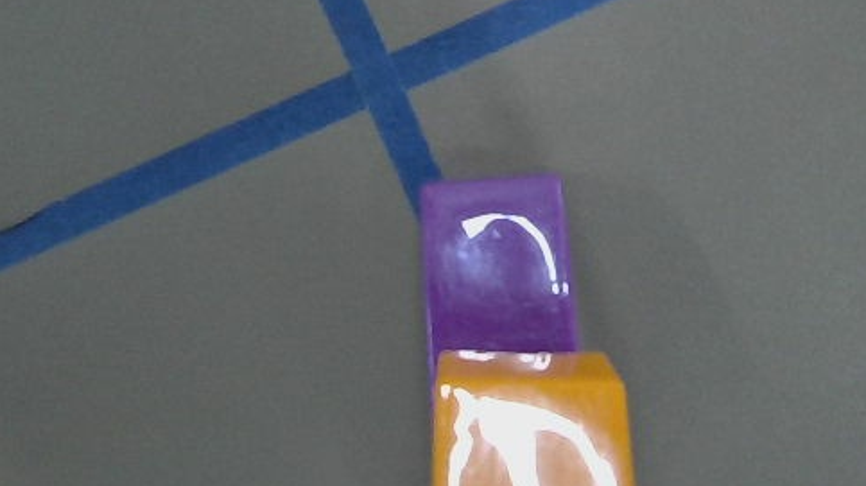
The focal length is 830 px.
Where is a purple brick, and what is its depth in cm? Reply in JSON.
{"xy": [497, 259], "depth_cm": 17.7}
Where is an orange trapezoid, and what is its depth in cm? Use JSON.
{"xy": [529, 472], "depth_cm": 13.6}
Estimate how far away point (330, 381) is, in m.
0.203
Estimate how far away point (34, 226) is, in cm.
20.5
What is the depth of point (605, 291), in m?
0.201
